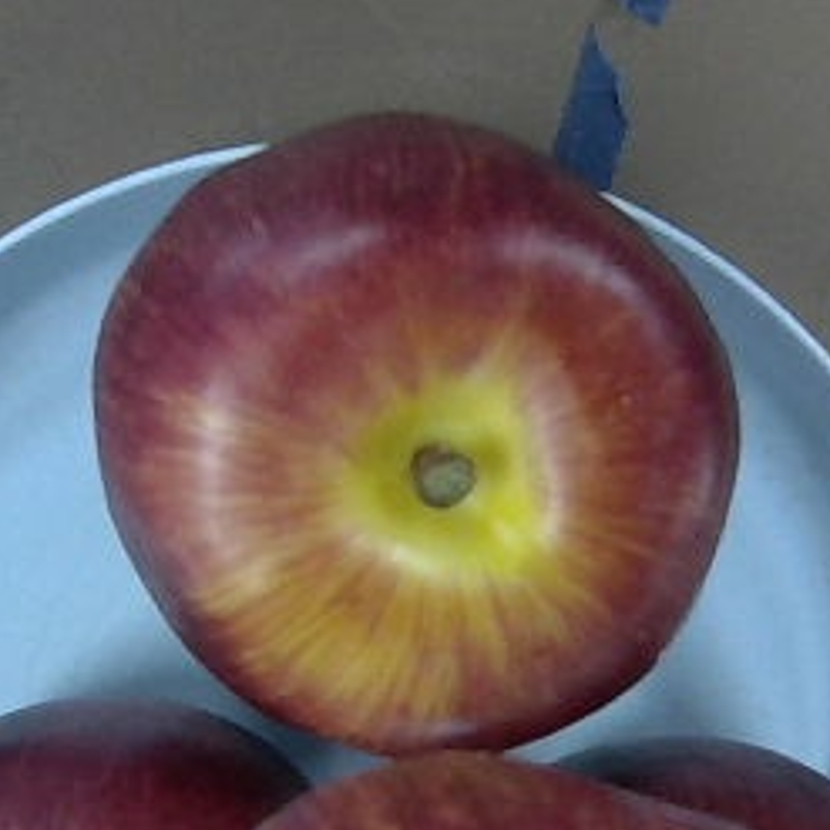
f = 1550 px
The apple at (421, 408) is roughly 75 millimetres across.
The distance from the camera to the apple at (421, 408) comes out to 167 millimetres.
